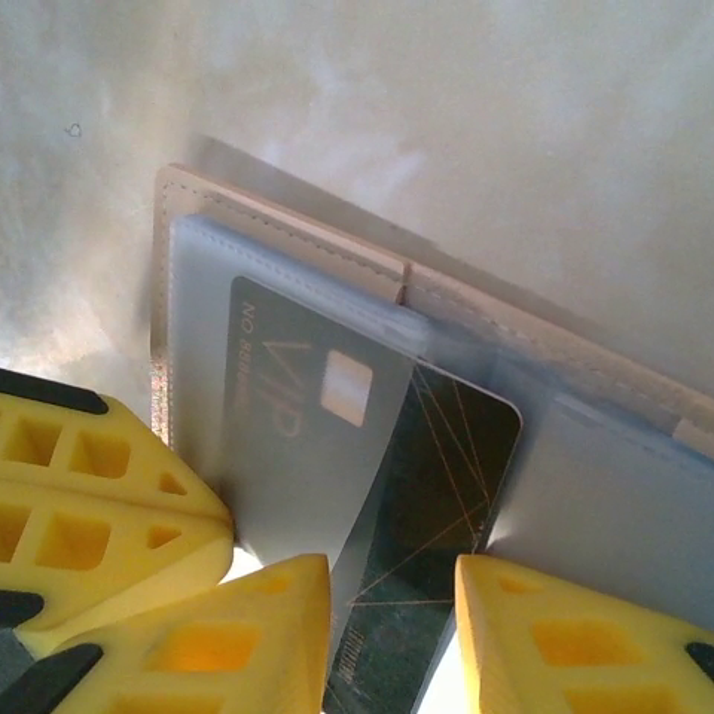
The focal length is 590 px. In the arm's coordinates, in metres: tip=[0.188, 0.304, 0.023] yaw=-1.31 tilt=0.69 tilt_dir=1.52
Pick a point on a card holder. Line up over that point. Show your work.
Card holder: pixel (652, 494)
Spot straight below the gripper: (419, 566)
Offset right in the image ≈ 0.034 m
Offset up in the image ≈ 0.023 m
Image right, in the arm's axes = (cos(yaw), sin(yaw)) = (cos(-1.31), sin(-1.31)) = (0.258, -0.966)
Image up, in the arm's axes = (-sin(yaw), cos(yaw)) = (0.966, 0.258)
Move = offset right × image right + offset up × image up = 0.034 × (0.258, -0.966) + 0.023 × (0.966, 0.258) = (0.031, -0.027) m
Target = tip + move = (0.188, 0.304) + (0.031, -0.027) = (0.219, 0.277) m
Distance to move = √(0.031² + (-0.027)²) = 0.041 m
Already lined up (within 0.02 m)? 0.041 ≥ 0.02, so no
